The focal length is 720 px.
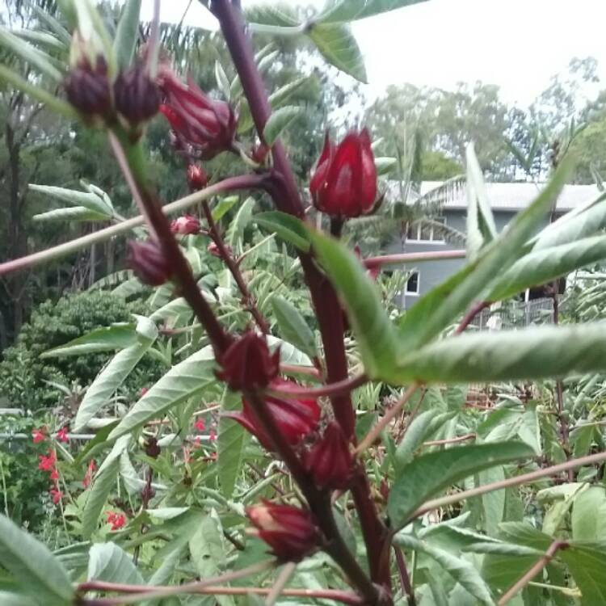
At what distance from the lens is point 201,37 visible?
53.4 inches

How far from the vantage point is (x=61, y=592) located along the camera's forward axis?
0.82 ft

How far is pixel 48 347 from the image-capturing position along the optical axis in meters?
5.53

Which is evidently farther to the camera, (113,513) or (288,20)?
(113,513)

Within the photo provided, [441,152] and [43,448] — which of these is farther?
[441,152]

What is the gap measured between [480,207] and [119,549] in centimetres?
23

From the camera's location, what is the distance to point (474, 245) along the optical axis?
0.26 metres

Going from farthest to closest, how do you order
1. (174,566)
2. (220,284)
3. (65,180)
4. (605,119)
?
1. (605,119)
2. (65,180)
3. (220,284)
4. (174,566)

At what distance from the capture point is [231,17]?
327mm

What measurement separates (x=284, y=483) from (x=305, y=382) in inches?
11.6

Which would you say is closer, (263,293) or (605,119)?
(263,293)

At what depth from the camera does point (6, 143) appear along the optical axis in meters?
7.79

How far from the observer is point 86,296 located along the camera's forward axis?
5750 millimetres

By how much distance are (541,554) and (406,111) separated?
52.0 ft

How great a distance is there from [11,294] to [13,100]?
210 centimetres

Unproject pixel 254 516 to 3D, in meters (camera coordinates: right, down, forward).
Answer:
(-0.02, 0.08, 0.26)

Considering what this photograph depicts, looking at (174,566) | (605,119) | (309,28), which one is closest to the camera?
(309,28)

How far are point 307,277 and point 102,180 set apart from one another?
8.29 m

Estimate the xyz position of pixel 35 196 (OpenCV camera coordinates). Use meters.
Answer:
(-2.98, -1.18, 7.97)

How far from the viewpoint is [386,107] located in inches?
601

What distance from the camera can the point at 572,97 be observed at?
16453 mm

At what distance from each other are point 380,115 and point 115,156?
1487cm

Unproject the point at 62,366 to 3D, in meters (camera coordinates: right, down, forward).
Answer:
(-1.74, 0.46, 5.18)
